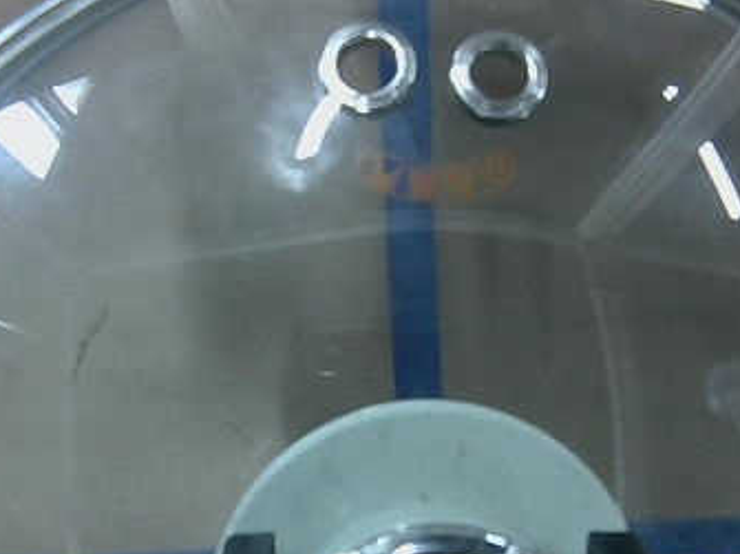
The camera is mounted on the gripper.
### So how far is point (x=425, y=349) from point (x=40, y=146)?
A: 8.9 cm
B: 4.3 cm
A

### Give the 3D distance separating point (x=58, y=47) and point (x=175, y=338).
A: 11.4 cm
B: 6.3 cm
B

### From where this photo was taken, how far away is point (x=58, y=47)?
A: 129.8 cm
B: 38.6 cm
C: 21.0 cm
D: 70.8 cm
C

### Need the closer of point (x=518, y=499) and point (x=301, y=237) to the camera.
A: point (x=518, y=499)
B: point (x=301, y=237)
A

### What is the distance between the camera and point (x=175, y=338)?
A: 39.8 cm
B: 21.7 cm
B

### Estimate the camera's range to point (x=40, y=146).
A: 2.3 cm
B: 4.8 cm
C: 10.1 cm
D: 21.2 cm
D

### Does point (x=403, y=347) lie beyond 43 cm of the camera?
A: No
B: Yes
A

